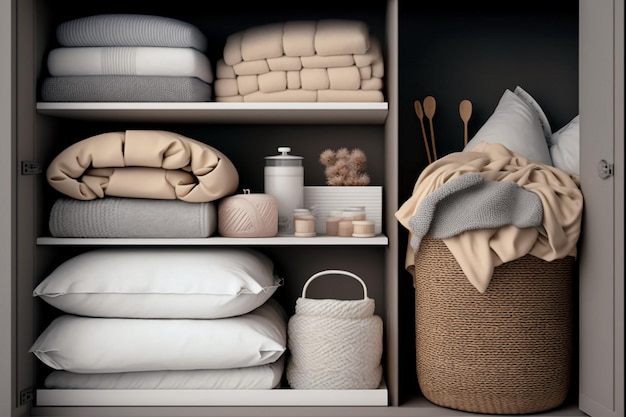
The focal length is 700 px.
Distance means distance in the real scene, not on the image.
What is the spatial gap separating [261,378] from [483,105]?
1191 mm

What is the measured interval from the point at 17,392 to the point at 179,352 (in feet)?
1.48

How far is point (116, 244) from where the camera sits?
206 centimetres

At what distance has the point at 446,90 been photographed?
243 centimetres

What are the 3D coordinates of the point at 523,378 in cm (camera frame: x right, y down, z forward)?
(56, 45, 188)

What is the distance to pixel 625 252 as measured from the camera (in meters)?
1.68

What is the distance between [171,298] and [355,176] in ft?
2.33

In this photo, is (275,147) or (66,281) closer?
(66,281)

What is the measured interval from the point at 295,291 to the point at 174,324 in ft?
1.83

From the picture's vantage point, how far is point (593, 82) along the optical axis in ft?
5.90

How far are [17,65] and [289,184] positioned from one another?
2.80 ft

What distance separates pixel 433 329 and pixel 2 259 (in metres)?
1.19

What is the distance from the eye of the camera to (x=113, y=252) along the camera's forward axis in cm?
214

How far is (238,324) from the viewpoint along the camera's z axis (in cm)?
202

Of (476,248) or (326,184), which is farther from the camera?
(326,184)

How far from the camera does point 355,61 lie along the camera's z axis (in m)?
2.13

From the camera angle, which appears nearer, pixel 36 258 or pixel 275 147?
pixel 36 258

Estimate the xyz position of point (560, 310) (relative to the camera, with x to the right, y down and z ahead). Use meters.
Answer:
(0.67, 0.27, 1.90)

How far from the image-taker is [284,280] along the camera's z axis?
2459 millimetres

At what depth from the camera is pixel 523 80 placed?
2430 mm

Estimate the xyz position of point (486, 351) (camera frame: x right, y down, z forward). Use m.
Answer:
(0.46, 0.38, 1.88)
